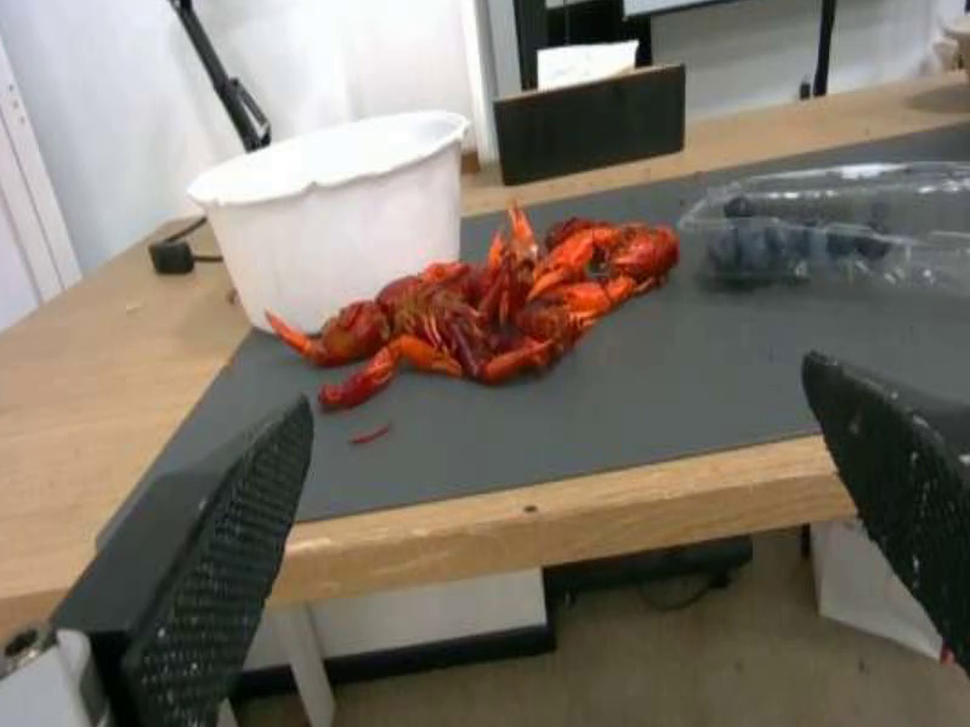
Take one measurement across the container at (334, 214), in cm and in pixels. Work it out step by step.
Real size ≈ 18.9 cm
Edge pixels: (227, 267), (459, 155)
Size in the image = √((459 - 227)² + (267 - 155)²) = 258 px
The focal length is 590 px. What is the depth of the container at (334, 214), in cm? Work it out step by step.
Depth = focal length · real size / size in the image = 590 · 18.9 / 258 = 43.2 cm
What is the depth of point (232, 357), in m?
0.457
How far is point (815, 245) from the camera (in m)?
0.367
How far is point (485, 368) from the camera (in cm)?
35.5
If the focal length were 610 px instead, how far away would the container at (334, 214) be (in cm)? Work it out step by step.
Depth = focal length · real size / size in the image = 610 · 18.9 / 258 = 44.7 cm
